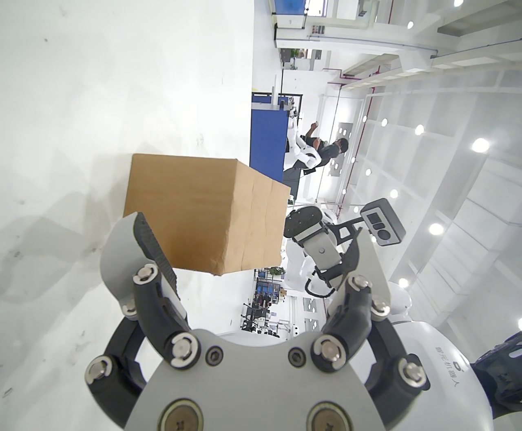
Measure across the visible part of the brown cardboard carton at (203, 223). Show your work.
True span ~ 7.9 cm
Edge pixels: (197, 270), (212, 158)
Span in pixels = sqrt((212 - 197)**2 + (270 - 158)**2) = 113 px
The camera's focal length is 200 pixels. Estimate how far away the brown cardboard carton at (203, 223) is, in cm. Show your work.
Distance = focal length * true span / span in pixels = 200 * 7.9 / 113 = 14.0 cm
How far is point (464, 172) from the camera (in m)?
3.826
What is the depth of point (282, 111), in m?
1.052
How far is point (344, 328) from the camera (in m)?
0.065
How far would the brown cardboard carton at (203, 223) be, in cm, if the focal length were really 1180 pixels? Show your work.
Distance = focal length * true span / span in pixels = 1180 * 7.9 / 113 = 82.5 cm
